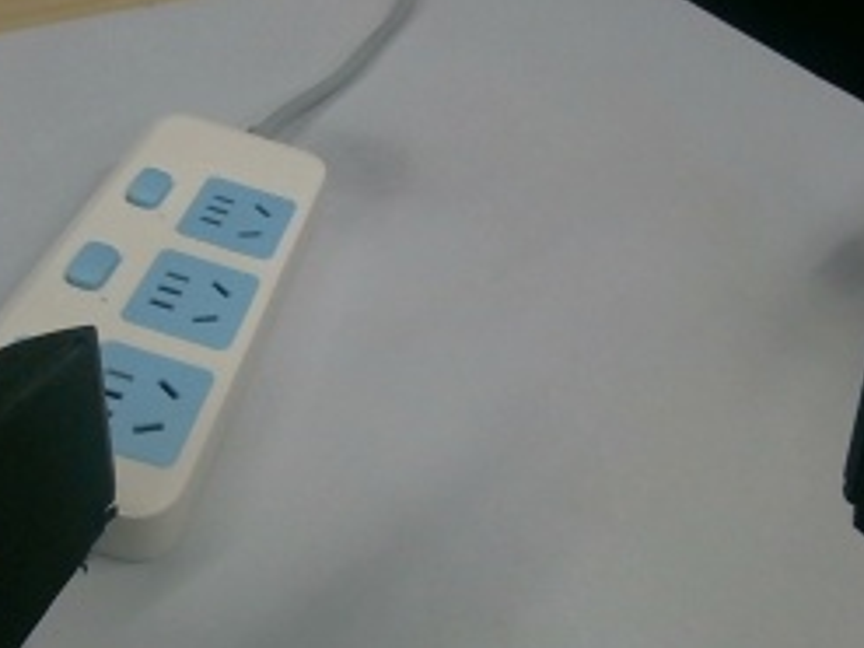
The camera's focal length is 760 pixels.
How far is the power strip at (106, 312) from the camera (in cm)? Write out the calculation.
Real size: about 7.0 cm
Edge pixels: (27, 280), (240, 368)
Apparent size = sqrt((240 - 27)^2 + (368 - 280)^2) = 230 px
Depth = focal length * real size / apparent size = 760 * 7.0 / 230 = 23.1 cm
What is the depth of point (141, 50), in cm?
37.3
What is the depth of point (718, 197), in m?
0.411
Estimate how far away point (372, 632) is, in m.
0.216
